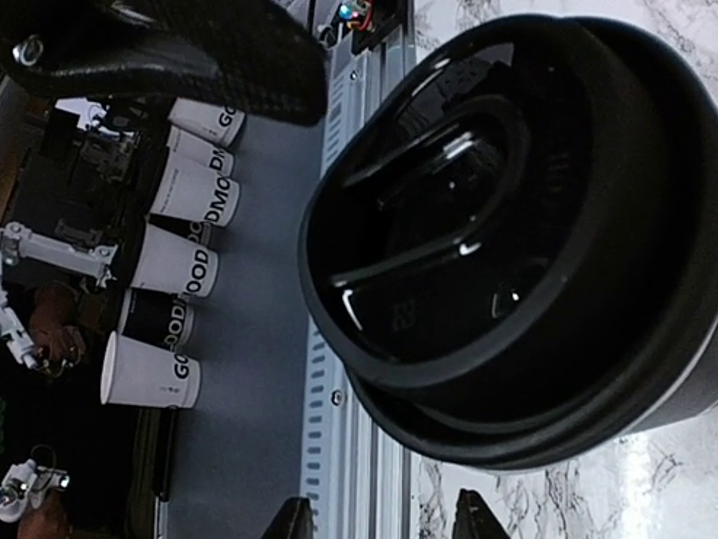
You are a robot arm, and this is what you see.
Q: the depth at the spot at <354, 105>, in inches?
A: 16.2in
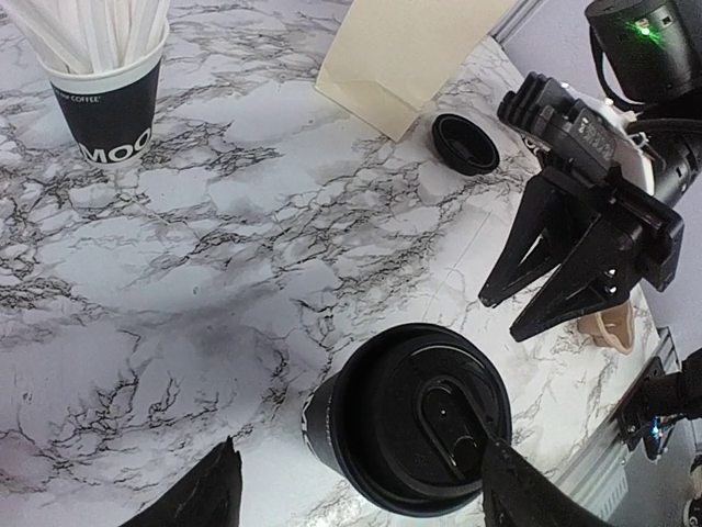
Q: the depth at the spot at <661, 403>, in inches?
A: 14.8in
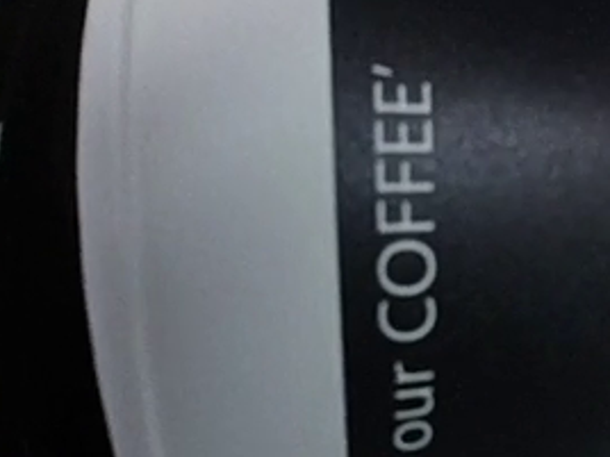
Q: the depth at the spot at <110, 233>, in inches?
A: 2.0in
